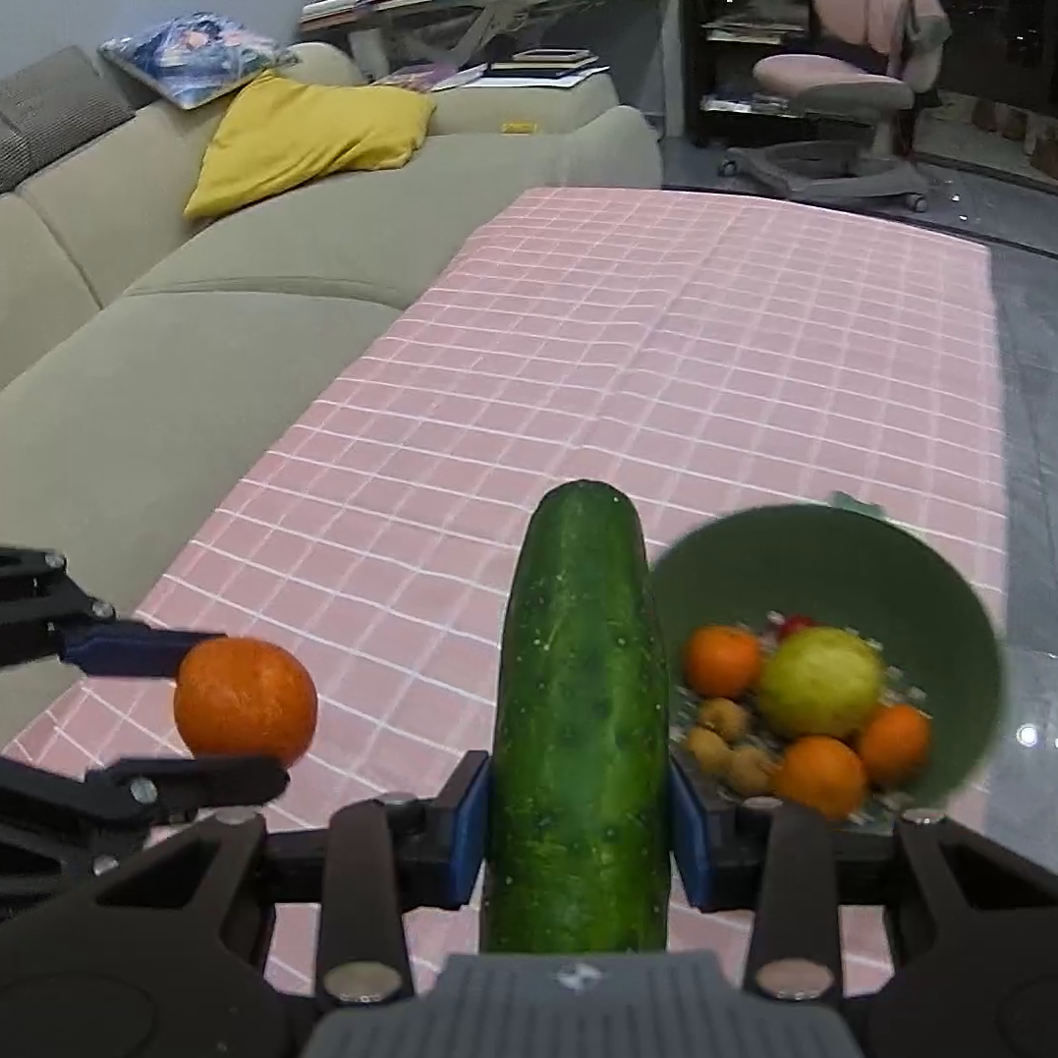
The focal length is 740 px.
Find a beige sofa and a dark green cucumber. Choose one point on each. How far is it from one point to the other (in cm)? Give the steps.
Beige sofa: pixel (131, 325), depth ≈ 87.6 cm
Dark green cucumber: pixel (581, 719), depth ≈ 12.5 cm
Difference in the image plane ≈ 77.7 cm
Depth difference = 87.6 - 12.5 = 75.1 cm
Total distance = √(difference in the image plane² + depth difference²) = √(77.7² + 75.1²) = 108.1 cm
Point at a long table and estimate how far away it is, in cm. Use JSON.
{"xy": [690, 347], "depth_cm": 67.6}
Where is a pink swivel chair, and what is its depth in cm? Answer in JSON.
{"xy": [846, 70], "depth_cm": 171.8}
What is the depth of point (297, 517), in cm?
56.7
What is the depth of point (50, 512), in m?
0.612
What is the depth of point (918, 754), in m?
0.350
